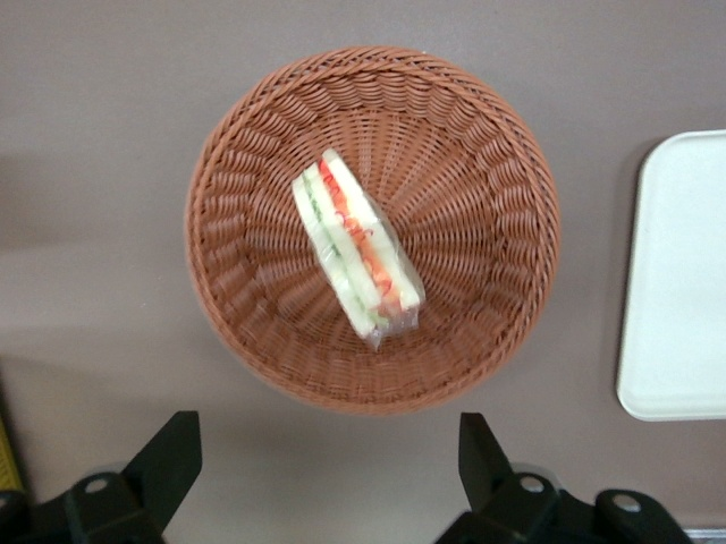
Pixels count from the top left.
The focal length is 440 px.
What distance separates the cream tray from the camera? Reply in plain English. About 15.6 inches.
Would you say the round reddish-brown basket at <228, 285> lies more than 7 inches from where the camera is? Yes
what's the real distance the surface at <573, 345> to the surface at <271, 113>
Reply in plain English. Close to 13.4 inches.
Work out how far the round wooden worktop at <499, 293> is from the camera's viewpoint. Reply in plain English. There isn't a round wooden worktop in this view.
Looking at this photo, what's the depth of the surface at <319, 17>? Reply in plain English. I'd say 13.7 inches.
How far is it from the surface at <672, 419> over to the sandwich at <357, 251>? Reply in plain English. It's about 14.6 inches.
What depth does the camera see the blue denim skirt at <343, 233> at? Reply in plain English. I'd need a view that shows the blue denim skirt, and this one doesn't.
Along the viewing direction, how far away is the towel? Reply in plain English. I can't spot any towel.
